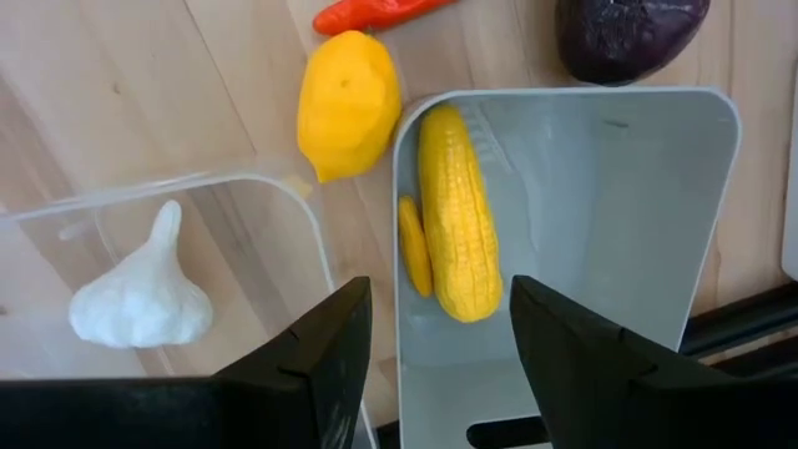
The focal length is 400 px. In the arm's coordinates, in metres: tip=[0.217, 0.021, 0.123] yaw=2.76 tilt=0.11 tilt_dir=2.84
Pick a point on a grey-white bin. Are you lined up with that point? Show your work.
Grey-white bin: at (605, 160)
Going straight down, the gripper lands at: (396, 183)
Error right in the picture ≈ 0.119 m
Error up in the picture ≈ 0.012 m
Picture right, in the arm's axes = (cos(yaw), sin(yaw)) = (cos(2.76), sin(2.76)) = (-0.928, 0.372)
Picture up, in the arm's axes = (-sin(yaw), cos(yaw)) = (-0.372, -0.928)
Move = error right · picture right + error up · picture up = 0.119 · (-0.928, 0.372) + 0.012 · (-0.372, -0.928) = (-0.115, 0.033) m
New position = tip + move = (0.217, 0.021) + (-0.115, 0.033) = (0.102, 0.054) m
Distance to move = √((-0.115)² + 0.033²) = 0.120 m
Lined up (within 0.02 m)? 0.120 ≥ 0.02, so no
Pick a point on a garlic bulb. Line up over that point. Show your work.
Garlic bulb: at (140, 309)
Going straight down, the gripper lands at: (396, 183)
Error right in the picture ≈ -0.123 m
Error up in the picture ≈ -0.043 m
Picture right, in the arm's axes = (cos(yaw), sin(yaw)) = (cos(2.76), sin(2.76)) = (-0.928, 0.372)
Picture up, in the arm's axes = (-sin(yaw), cos(yaw)) = (-0.372, -0.928)
Move = error right · picture right + error up · picture up = -0.123 · (-0.928, 0.372) + (-0.043) · (-0.372, -0.928) = (0.130, -0.006) m
New position = tip + move = (0.217, 0.021) + (0.130, -0.006) = (0.347, 0.015) m
Distance to move = √(0.130² + (-0.006)²) = 0.130 m
Lined up before the move (within 0.02 m)? 0.130 ≥ 0.02, so no
